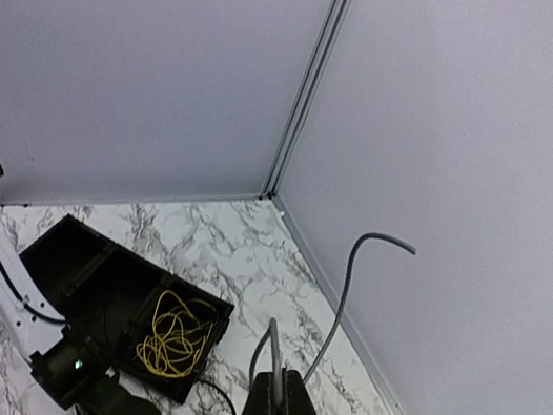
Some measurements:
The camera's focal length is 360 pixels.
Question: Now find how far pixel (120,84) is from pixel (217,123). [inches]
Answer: 9.8

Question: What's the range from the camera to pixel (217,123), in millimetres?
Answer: 832

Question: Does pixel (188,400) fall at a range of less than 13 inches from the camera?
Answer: No.

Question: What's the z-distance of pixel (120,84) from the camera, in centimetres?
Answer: 67.2

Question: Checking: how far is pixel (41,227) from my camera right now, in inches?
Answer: 25.8

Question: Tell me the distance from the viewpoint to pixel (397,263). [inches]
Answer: 24.5

